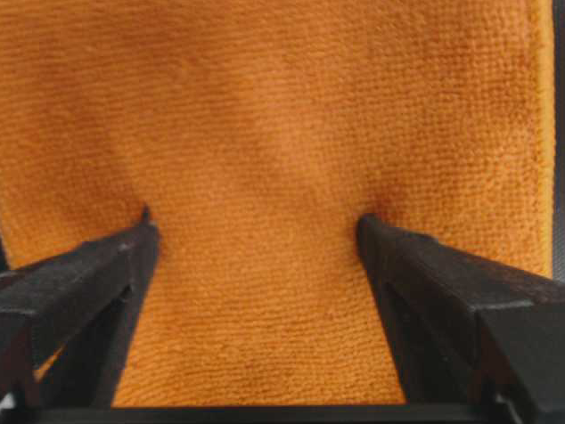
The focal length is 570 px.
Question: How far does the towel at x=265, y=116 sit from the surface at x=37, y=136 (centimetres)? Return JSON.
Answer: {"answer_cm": 6.3}

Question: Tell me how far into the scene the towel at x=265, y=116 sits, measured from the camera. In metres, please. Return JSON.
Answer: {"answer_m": 0.153}

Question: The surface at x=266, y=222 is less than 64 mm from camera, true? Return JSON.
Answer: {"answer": false}

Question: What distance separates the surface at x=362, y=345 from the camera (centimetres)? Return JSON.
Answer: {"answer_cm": 16.3}

